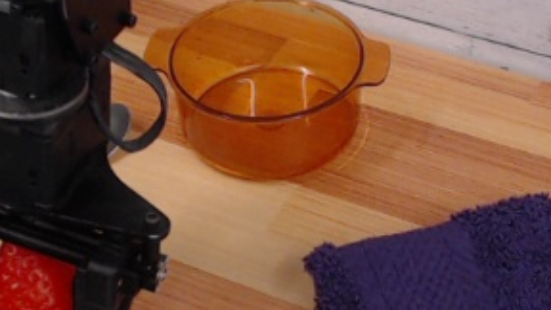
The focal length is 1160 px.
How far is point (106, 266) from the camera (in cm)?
39.2
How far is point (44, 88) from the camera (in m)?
0.352
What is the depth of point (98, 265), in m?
0.392
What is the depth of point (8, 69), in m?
0.350
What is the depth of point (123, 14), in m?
0.366
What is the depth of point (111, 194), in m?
0.397
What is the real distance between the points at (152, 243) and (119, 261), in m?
0.013
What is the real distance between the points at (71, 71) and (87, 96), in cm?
2.0
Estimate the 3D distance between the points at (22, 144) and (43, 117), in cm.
1.9
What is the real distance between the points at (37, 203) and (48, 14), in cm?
7.3
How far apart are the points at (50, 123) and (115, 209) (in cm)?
4.5
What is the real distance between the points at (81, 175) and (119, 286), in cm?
4.0
